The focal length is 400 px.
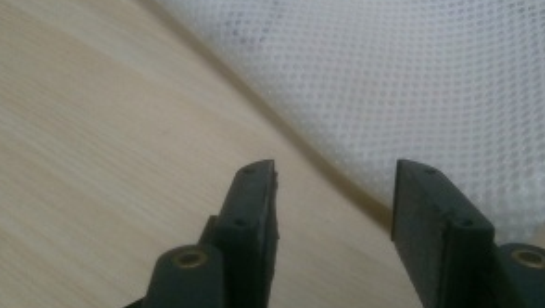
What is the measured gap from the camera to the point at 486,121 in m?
0.133

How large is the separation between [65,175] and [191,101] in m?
0.058

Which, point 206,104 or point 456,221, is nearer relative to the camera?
point 456,221

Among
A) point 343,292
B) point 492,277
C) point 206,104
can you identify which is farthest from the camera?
point 206,104

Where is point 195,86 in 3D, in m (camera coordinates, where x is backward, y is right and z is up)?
(-0.176, -0.033, 0.029)

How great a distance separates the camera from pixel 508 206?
0.109 metres

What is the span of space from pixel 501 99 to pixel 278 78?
0.081 m

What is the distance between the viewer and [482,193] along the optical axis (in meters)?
0.115

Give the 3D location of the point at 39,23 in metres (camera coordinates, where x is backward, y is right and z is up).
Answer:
(-0.197, -0.109, 0.061)

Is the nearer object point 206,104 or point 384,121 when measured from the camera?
point 384,121

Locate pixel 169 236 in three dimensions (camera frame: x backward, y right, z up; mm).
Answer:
(-149, -37, -30)

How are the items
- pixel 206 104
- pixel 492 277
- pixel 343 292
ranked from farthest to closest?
pixel 206 104 > pixel 343 292 > pixel 492 277

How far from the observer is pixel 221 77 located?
0.177 meters

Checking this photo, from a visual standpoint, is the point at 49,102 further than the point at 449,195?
Yes

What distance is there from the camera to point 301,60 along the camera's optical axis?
0.517 ft

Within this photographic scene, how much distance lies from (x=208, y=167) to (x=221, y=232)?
0.088 meters

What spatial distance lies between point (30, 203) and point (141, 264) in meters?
0.054

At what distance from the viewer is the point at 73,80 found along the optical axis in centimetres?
18.3

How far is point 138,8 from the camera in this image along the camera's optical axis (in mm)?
196

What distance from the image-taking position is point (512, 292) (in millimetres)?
59

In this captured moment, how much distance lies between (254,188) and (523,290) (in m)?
0.054

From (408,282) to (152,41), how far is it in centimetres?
14.9

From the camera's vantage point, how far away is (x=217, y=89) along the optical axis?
17.4cm
